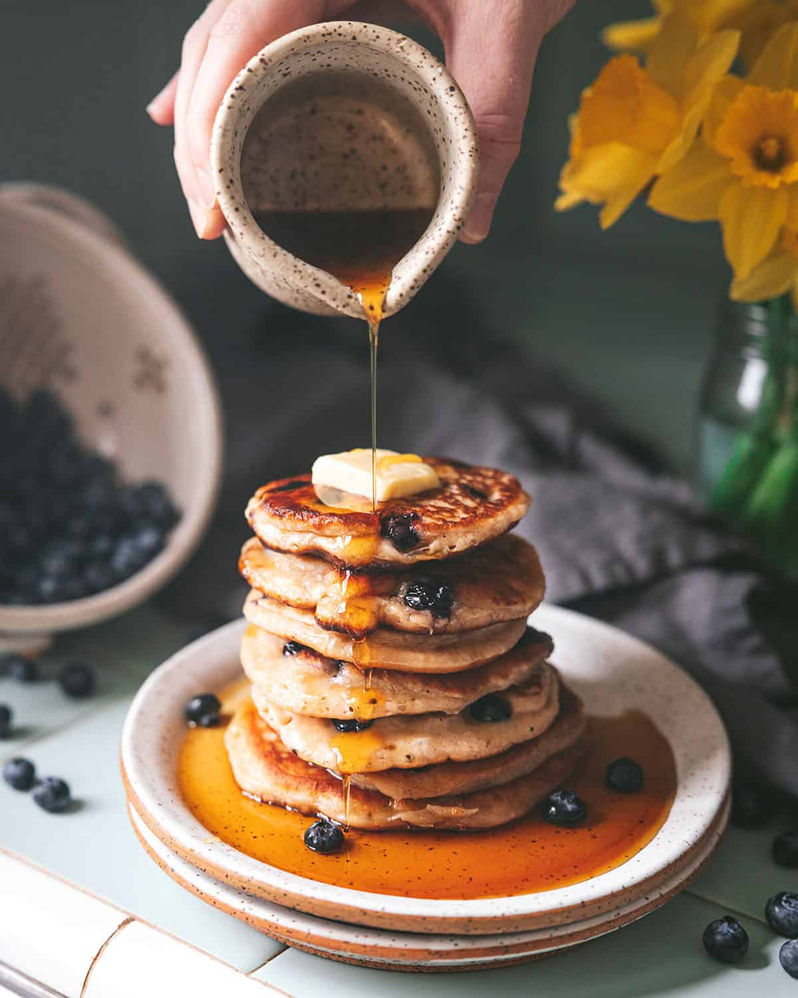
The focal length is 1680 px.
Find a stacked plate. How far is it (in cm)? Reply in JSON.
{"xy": [436, 920], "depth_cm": 51.8}
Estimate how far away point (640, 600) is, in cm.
76.0
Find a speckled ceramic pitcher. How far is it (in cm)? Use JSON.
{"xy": [342, 153], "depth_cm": 61.3}
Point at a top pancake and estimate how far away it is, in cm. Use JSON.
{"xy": [392, 519], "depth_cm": 57.1}
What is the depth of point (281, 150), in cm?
60.7
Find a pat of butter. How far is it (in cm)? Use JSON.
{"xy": [388, 473], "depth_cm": 59.3}
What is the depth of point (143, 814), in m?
0.566
